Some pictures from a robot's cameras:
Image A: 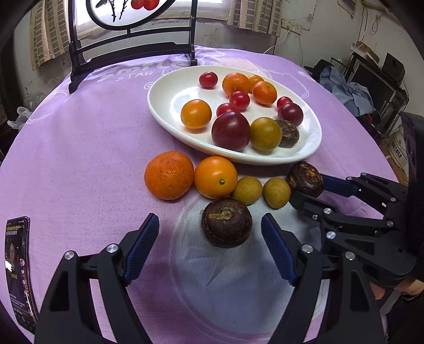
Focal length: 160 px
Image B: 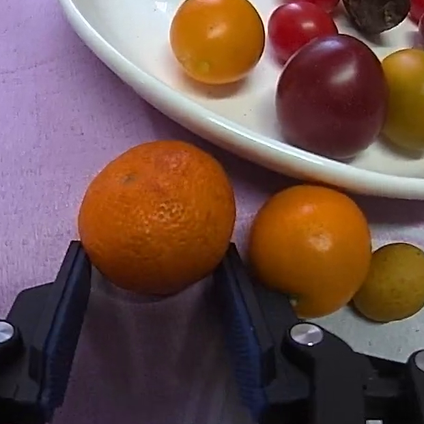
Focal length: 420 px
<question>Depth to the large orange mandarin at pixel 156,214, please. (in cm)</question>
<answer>Looks like 9.9 cm.</answer>
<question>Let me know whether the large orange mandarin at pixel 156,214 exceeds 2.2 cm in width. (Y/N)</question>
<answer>Y.</answer>
